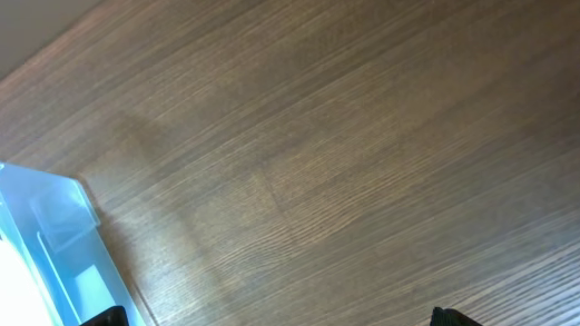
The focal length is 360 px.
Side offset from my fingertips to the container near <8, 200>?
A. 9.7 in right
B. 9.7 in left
B.
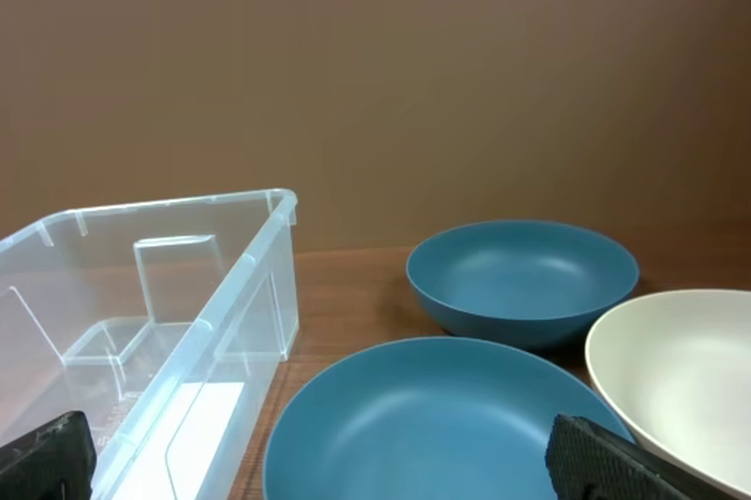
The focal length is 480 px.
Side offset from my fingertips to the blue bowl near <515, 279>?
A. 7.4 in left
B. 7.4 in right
B.
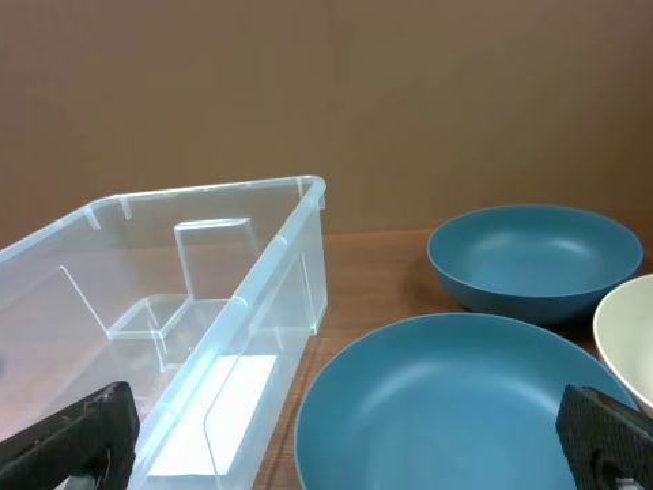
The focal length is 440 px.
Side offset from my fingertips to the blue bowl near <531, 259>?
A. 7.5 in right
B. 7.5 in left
A.
